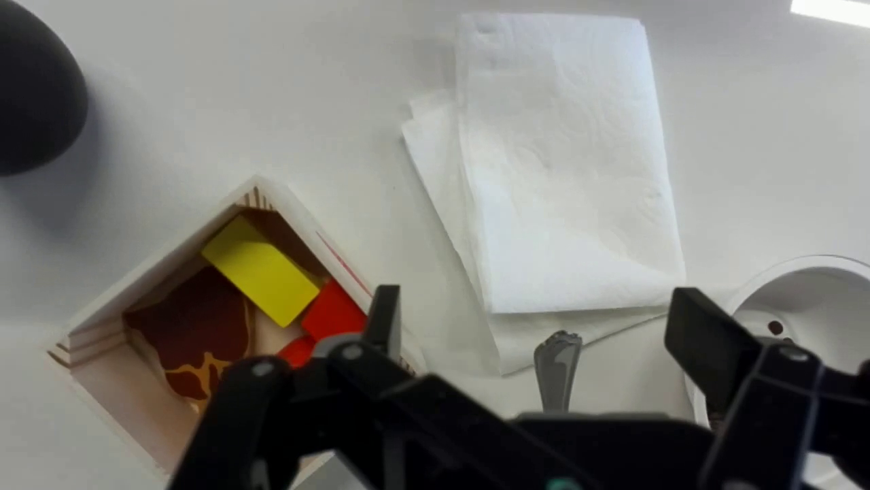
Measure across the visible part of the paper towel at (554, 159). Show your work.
Physical size ≈ 12.7 cm
Opposite edges: (464, 168), (664, 150)
Size in the image = √((664 - 464)² + (168 - 150)²) = 201 px
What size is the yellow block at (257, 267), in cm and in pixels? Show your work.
Physical size ≈ 6.0 cm
Opposite edges: (219, 232), (302, 309)
Size in the image = √((302 - 219)² + (309 - 232)²) = 113 px
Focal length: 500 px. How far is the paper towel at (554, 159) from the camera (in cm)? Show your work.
Depth = focal length × physical size / size in the image = 500 × 12.7 / 201 = 31.6 cm
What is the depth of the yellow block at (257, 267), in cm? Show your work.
Depth = focal length × physical size / size in the image = 500 × 6.0 / 113 = 26.5 cm
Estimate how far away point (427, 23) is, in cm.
30.2
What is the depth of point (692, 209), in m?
0.331
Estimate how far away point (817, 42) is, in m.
0.333
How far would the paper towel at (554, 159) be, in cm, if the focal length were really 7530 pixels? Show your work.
Depth = focal length × physical size / size in the image = 7530 × 12.7 / 201 = 475.8 cm
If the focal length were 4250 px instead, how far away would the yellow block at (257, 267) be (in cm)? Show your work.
Depth = focal length × physical size / size in the image = 4250 × 6.0 / 113 = 225.7 cm
